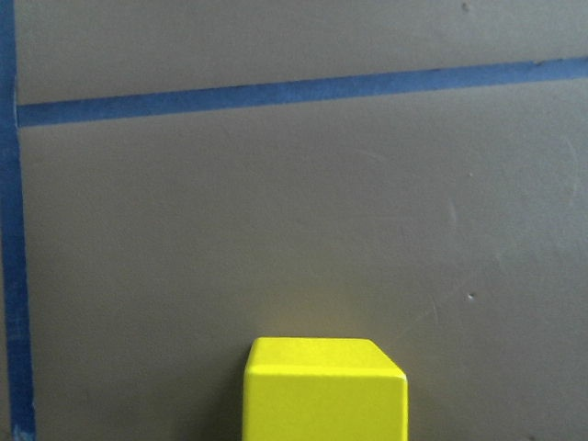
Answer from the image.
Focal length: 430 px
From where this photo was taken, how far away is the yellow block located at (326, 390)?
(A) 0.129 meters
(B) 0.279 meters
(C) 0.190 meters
(A) 0.129 meters
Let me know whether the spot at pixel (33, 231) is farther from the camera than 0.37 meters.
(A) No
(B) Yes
(A) No
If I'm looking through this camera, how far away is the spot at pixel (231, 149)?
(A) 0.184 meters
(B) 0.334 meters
(A) 0.184 meters
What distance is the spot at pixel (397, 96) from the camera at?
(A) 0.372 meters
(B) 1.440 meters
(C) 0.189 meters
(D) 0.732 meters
(C) 0.189 meters
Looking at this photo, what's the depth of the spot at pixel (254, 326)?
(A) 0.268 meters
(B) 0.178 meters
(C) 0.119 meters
(B) 0.178 meters
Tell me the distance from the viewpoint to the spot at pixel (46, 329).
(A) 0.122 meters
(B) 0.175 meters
(B) 0.175 meters
